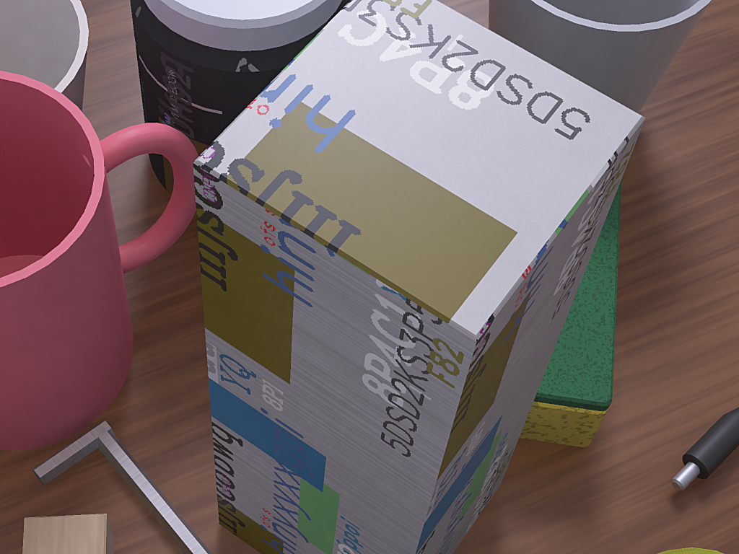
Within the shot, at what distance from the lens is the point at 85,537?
44.0cm

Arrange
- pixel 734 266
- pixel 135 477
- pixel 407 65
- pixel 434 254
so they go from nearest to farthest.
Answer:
pixel 434 254, pixel 407 65, pixel 135 477, pixel 734 266

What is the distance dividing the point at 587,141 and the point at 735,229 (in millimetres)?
273

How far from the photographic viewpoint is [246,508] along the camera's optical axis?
44.0 centimetres

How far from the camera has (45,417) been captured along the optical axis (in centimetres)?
46.5

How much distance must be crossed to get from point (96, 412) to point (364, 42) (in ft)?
0.75

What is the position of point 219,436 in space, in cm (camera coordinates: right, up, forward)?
(-4.5, -4.8, 40.6)

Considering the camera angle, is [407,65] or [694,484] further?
[694,484]

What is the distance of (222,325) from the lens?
343 mm

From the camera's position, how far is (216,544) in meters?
0.47

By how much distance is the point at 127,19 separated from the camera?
1.922ft

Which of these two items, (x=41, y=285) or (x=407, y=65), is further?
(x=41, y=285)

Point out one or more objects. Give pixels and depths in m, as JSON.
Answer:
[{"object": "box", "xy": [392, 275], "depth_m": 0.276}, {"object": "plug", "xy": [709, 450], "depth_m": 0.487}]

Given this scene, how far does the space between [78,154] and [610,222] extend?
0.638ft

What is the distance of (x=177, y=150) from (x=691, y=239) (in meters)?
0.22

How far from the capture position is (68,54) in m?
0.51

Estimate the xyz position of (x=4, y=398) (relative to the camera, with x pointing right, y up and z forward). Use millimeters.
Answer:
(-119, -40, 446)

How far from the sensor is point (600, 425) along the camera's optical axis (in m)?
0.50
